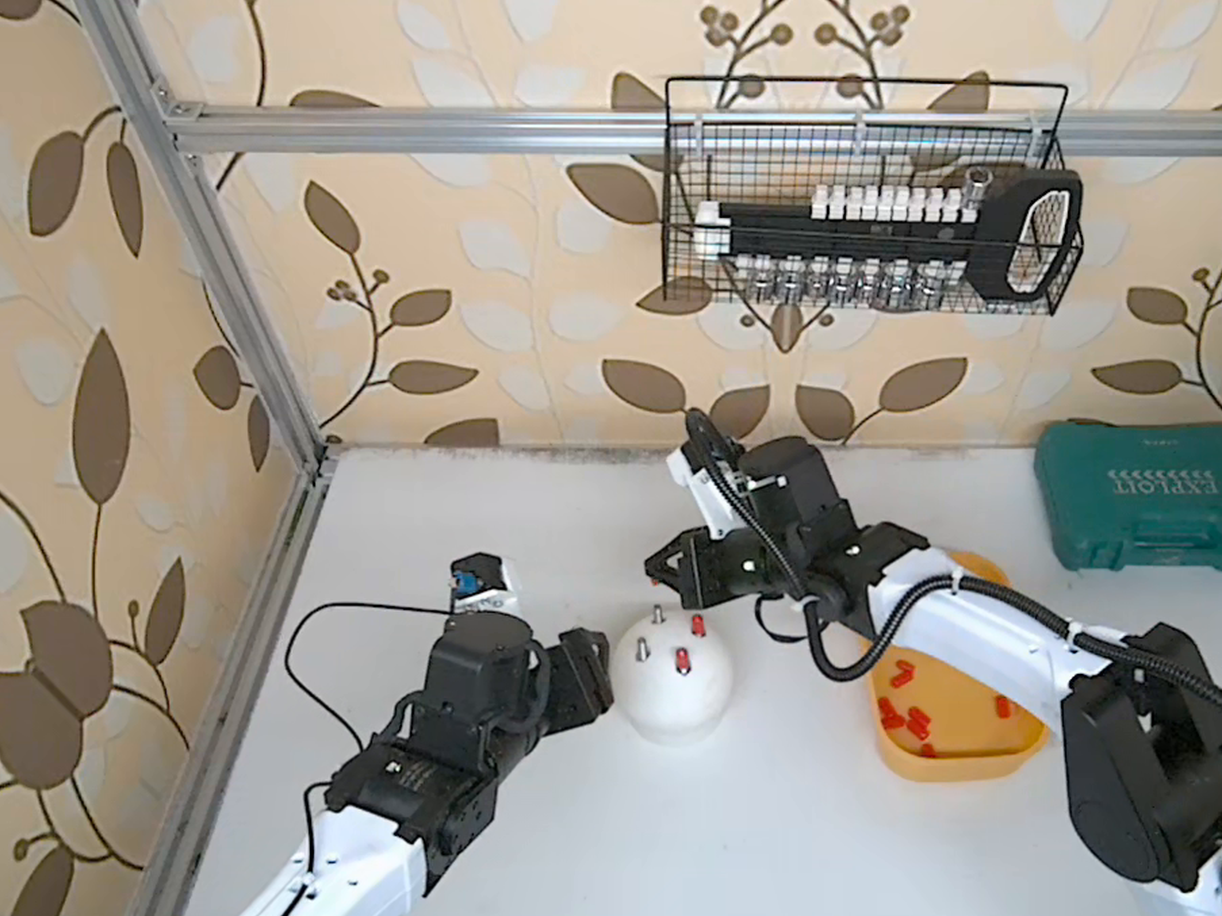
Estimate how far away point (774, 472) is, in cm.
74.9
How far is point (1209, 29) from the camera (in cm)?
88.0
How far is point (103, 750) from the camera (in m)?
0.882
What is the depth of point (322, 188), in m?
1.002
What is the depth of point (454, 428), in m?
1.244
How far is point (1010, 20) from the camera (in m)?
0.877
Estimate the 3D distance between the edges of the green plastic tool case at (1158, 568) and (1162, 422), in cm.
19.1
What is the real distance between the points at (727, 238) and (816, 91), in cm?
19.6
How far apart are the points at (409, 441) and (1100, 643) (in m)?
0.931
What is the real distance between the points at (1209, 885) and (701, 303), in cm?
77.0
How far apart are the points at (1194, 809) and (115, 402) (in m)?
0.938
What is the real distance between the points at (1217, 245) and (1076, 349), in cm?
17.5
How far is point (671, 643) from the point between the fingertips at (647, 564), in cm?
7.9
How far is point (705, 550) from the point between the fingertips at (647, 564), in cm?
10.7
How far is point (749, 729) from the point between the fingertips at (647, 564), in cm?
20.1
